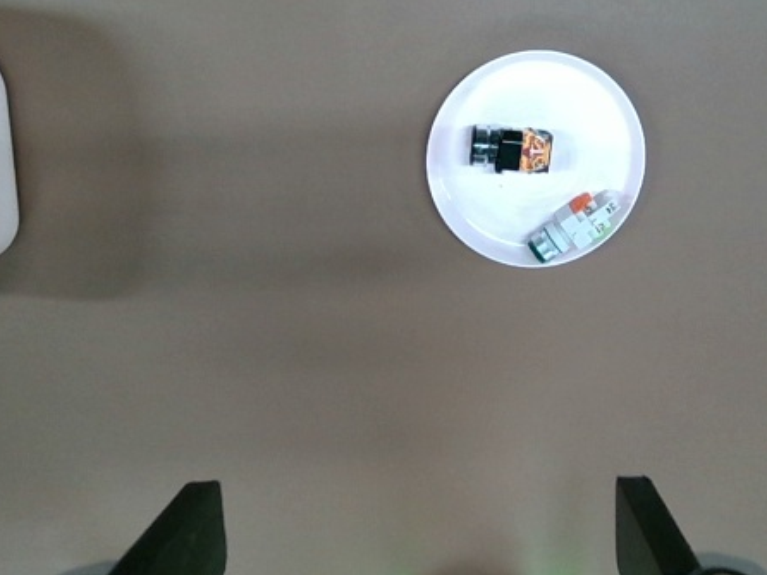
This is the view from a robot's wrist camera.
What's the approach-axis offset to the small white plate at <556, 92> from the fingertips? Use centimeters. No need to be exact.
about 41 cm
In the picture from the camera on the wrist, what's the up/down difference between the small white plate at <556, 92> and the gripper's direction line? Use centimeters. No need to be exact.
up: 14 cm
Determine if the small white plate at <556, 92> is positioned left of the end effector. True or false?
false
